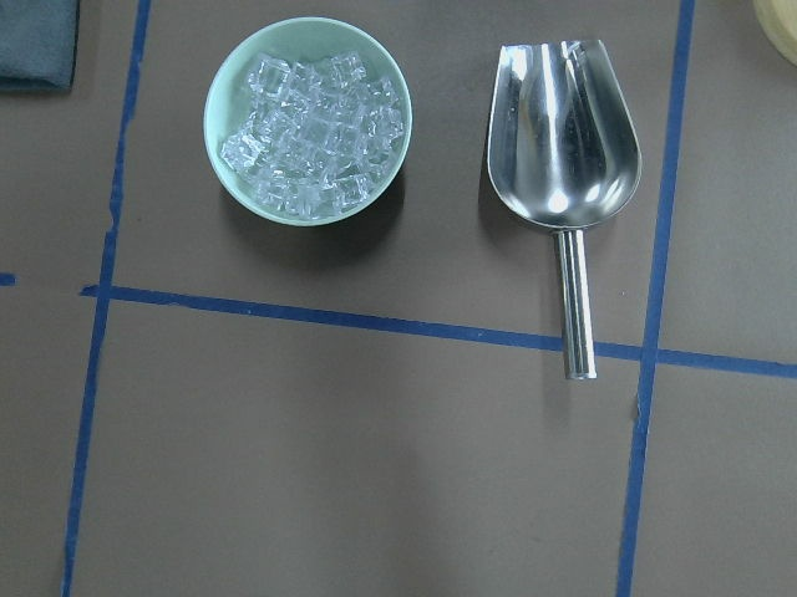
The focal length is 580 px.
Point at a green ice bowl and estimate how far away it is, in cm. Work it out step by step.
Pixel: (305, 37)
Edge pixels: (203, 121), (411, 121)
Apparent span = 411 - 203 = 208 px
Real span ≈ 13.5 cm
Distance = focal length × real span / apparent span = 580 × 13.5 / 208 = 37.6 cm
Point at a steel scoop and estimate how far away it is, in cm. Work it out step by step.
Pixel: (563, 146)
Edge pixels: (564, 41), (564, 351)
Apparent span = 351 - 41 = 310 px
Real span ≈ 21.7 cm
Distance = focal length × real span / apparent span = 580 × 21.7 / 310 = 40.6 cm
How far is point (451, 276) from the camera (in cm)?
41.5
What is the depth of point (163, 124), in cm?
43.4
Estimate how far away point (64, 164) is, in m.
0.44
